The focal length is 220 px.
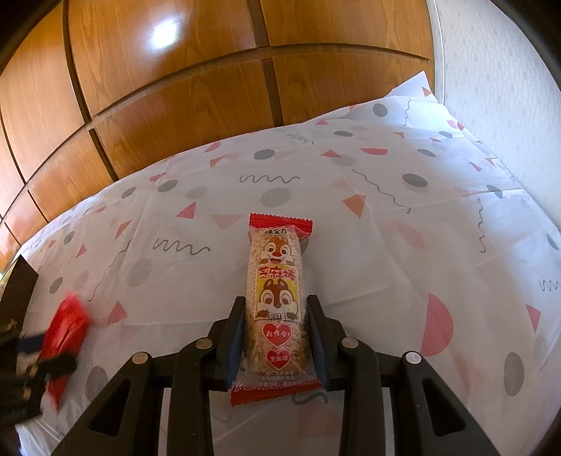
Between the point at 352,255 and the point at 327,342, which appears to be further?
the point at 352,255

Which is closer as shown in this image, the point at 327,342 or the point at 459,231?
the point at 327,342

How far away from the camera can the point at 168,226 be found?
20.3 cm

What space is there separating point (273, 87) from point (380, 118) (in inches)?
8.35

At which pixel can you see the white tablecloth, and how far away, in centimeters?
(386,227), 15.4 centimeters

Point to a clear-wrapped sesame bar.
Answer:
(275, 259)

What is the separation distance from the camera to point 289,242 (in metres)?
0.13

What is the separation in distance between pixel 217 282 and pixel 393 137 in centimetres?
33.7

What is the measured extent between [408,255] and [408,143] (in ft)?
0.79

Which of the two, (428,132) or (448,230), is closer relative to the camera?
(448,230)

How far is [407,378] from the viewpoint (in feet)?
0.18

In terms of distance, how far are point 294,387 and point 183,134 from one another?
43.2 cm

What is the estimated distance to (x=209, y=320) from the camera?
4.94 inches

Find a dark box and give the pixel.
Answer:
(17, 294)

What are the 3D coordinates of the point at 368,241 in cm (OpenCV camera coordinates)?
(6.8, -0.2, 14.8)

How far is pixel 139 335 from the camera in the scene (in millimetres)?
120

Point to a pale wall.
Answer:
(498, 87)

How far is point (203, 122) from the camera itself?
345 millimetres

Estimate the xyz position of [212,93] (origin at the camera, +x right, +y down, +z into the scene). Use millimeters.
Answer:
(-115, -274, 307)

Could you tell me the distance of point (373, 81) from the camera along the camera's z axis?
1.000 ft

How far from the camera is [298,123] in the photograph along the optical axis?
371 millimetres
